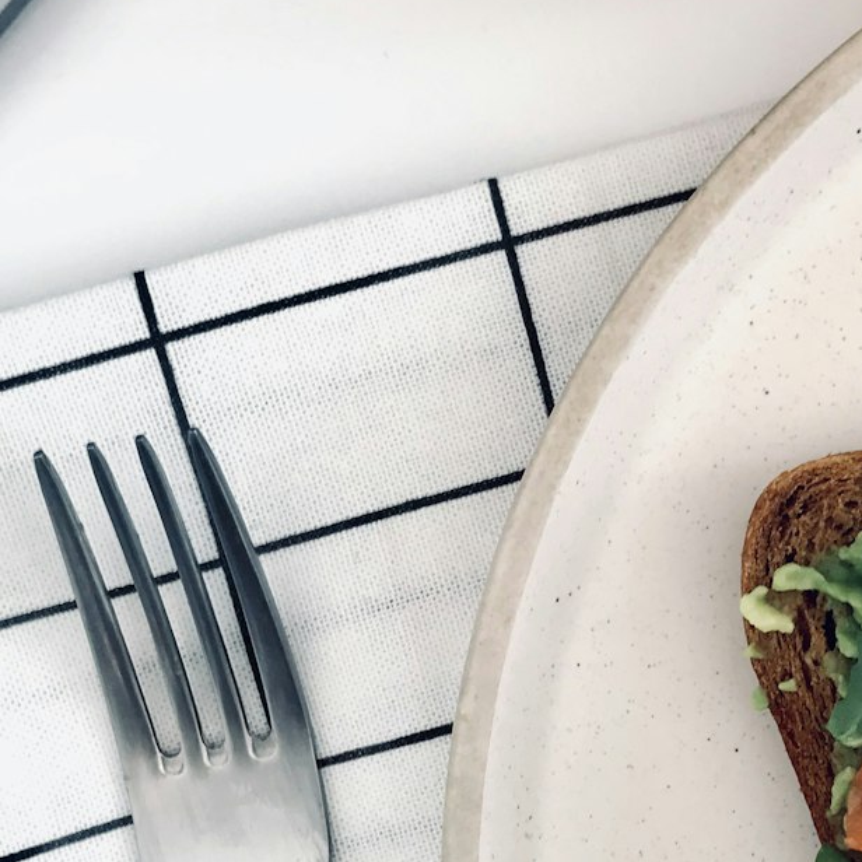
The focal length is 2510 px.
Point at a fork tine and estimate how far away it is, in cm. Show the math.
Location: (101, 629)
Edge pixels: (42, 452), (146, 770)
Size in pixels = sqrt((146 - 42)**2 + (770 - 452)**2) = 335 px
Actual size ~ 4.4 cm
Depth = focal length * actual size / size in pixels = 2510 * 4.4 / 335 = 33.0 cm
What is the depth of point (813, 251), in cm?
33.1
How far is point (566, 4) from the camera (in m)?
0.336
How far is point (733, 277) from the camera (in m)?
0.329
